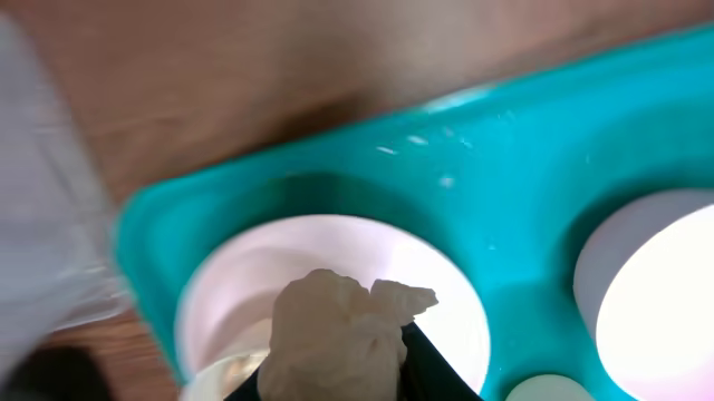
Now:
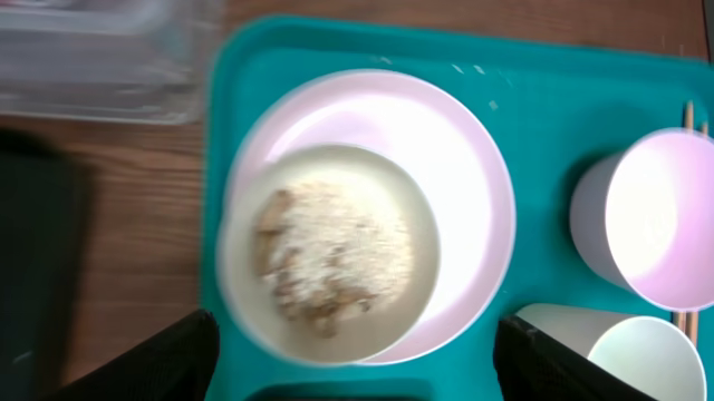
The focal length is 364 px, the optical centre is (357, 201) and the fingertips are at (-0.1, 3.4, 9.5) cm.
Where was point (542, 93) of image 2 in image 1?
[520, 138]
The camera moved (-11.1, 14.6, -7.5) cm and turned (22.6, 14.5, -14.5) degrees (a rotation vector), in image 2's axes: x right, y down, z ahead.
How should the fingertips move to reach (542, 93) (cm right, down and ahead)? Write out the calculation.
Match in image 1: (520, 138)
Lens distortion: small
Without the rotation = (520, 138) rotated by (-22.6, -14.5, 14.5) degrees = (414, 312)
Parallax in y = 312 - 93 = 219 px
Pixels from centre = 312 - 201 = 111 px
Depth = (focal length * move down - pixels from centre * move ahead) / parallax = (364 * 14.6 - 111 * (-7.5)) / 219 = (5314.4 - (-832.5)) / 219 = 6146.9 / 219 = 28.1 cm
Right of the camera: about 14.5 cm
Down from the camera: about -8.5 cm
From the fingertips = (right, down, depth) - fingertips = (14.5, -8.5, 28.1) - (-0.1, 3.4, 9.5) = (14.6, -11.9, 18.6) cm
If I closed now, would that point be between the fingertips? no
